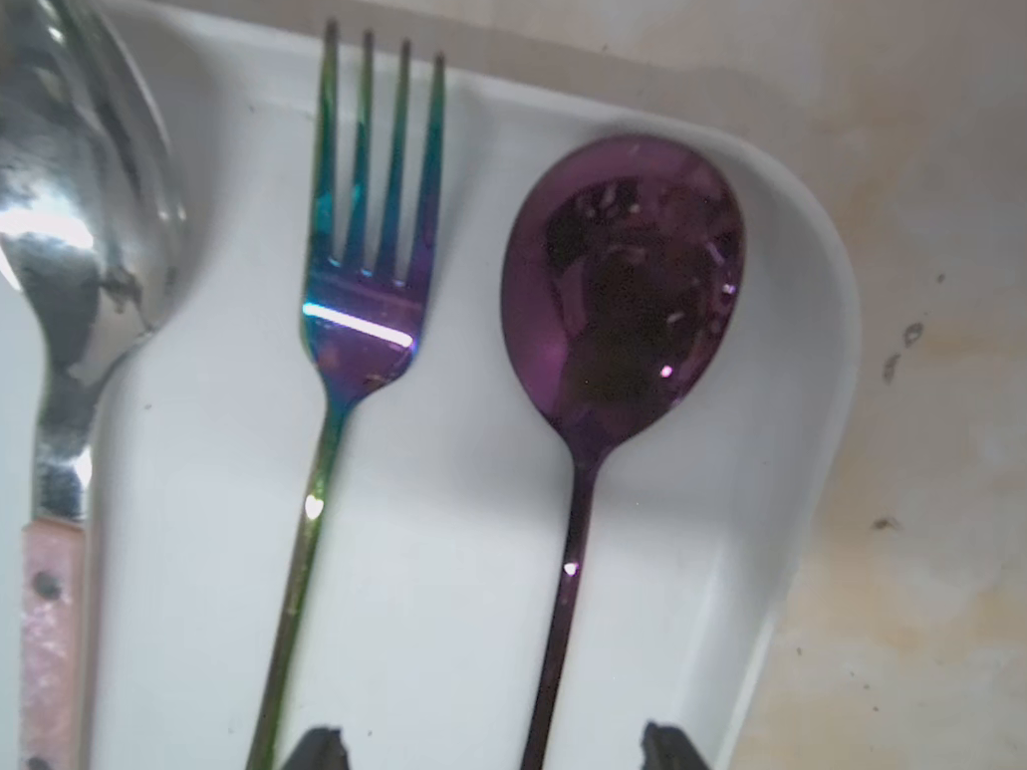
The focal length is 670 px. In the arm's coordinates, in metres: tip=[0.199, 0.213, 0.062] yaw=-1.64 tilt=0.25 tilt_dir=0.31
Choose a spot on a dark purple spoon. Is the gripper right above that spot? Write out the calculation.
Dark purple spoon: at (631, 236)
Going straight down, the gripper lands at: (527, 564)
Error right in the picture ≈ 0.016 m
Error up in the picture ≈ 0.061 m
Picture right, in the arm's axes = (cos(yaw), sin(yaw)) = (cos(-1.64), sin(-1.64)) = (-0.069, -0.998)
Picture up, in the arm's axes = (-sin(yaw), cos(yaw)) = (0.998, -0.069)
Move = error right × picture right + error up × picture up = 0.016 × (-0.069, -0.998) + 0.061 × (0.998, -0.069) = (0.060, -0.020) m
Target = tip + move = (0.199, 0.213) + (0.060, -0.020) = (0.259, 0.193) m
Length of the move = √(0.060² + (-0.020)²) = 0.063 m
Lined up (within 0.02 m)? 0.063 ≥ 0.02, so no
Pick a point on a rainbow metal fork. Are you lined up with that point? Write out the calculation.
Rainbow metal fork: at (366, 311)
Going straight down, the gripper lands at: (527, 564)
Error right in the picture ≈ -0.029 m
Error up in the picture ≈ 0.047 m
Picture right, in the arm's axes = (cos(yaw), sin(yaw)) = (cos(-1.64), sin(-1.64)) = (-0.069, -0.998)
Picture up, in the arm's axes = (-sin(yaw), cos(yaw)) = (0.998, -0.069)
Move = error right × picture right + error up × picture up = -0.029 × (-0.069, -0.998) + 0.047 × (0.998, -0.069) = (0.049, 0.026) m
Target = tip + move = (0.199, 0.213) + (0.049, 0.026) = (0.248, 0.239) m
Length of the move = √(0.049² + 0.026²) = 0.055 m
Lined up (within 0.02 m)? 0.055 ≥ 0.02, so no
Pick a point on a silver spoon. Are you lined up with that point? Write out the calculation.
Silver spoon: at (60, 144)
Going straight down, the gripper lands at: (527, 564)
Error right in the picture ≈ -0.075 m
Error up in the picture ≈ 0.074 m
Picture right, in the arm's axes = (cos(yaw), sin(yaw)) = (cos(-1.64), sin(-1.64)) = (-0.069, -0.998)
Picture up, in the arm's axes = (-sin(yaw), cos(yaw)) = (0.998, -0.069)
Move = error right × picture right + error up × picture up = -0.075 × (-0.069, -0.998) + 0.074 × (0.998, -0.069) = (0.079, 0.070) m
Target = tip + move = (0.199, 0.213) + (0.079, 0.070) = (0.278, 0.283) m
Length of the move = √(0.079² + 0.070²) = 0.106 m
Lined up (within 0.02 m)? 0.106 ≥ 0.02, so no
